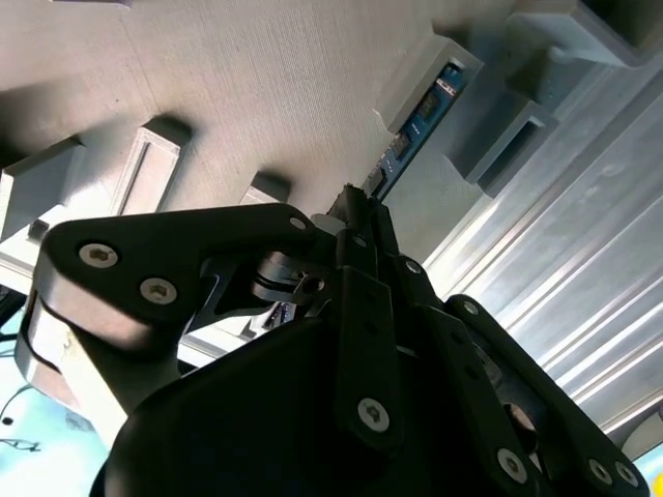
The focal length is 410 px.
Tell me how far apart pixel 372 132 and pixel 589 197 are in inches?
4.19

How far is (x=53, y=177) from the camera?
0.17 meters

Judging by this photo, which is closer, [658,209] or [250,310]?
[250,310]

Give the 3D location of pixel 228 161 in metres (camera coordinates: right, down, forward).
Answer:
(-0.044, -0.036, 0.176)

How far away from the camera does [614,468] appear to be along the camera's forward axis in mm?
84

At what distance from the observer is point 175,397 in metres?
0.06

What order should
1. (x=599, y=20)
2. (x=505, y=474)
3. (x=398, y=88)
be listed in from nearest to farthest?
(x=505, y=474) → (x=599, y=20) → (x=398, y=88)

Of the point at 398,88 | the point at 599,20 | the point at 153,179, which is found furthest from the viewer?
the point at 153,179

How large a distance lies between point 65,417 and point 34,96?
5.366 feet

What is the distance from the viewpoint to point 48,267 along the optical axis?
0.07 meters

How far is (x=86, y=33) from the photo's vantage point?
151mm

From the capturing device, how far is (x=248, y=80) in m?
0.16

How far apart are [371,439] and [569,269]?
18.6 cm

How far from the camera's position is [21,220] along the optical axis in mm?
157

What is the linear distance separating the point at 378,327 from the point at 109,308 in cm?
5.2

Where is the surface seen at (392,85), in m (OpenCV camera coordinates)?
(0.023, -0.059, 0.151)

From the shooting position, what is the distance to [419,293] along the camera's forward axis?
11.6cm

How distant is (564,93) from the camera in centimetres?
16.2

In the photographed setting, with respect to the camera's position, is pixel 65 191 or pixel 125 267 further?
pixel 65 191

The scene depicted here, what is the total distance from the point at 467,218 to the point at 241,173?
4.18 inches

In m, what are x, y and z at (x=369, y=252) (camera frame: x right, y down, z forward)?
(0.012, 0.002, 0.124)

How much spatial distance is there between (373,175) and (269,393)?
10.9 cm

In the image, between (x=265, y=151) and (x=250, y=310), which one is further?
(x=265, y=151)
